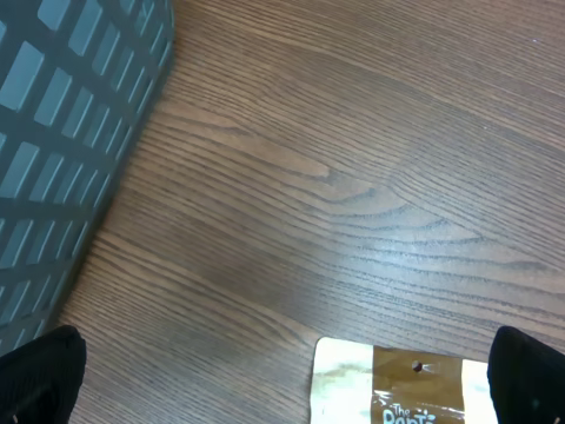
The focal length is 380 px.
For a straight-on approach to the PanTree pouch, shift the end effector 2.8 in right and 6.5 in down.
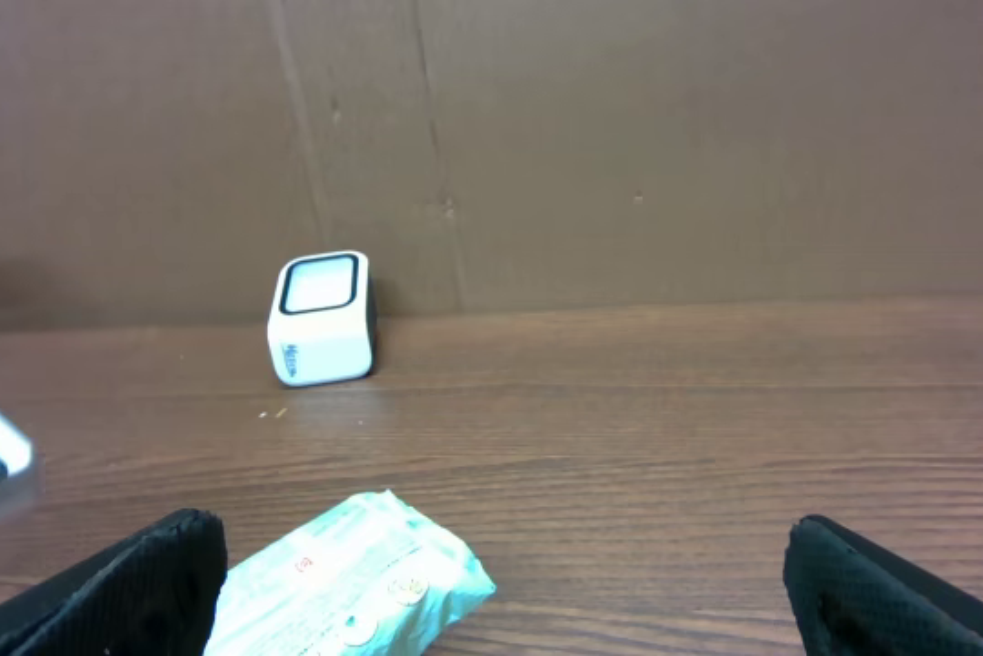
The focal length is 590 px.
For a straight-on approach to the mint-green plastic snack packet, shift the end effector 1.9 in left and 3.3 in down.
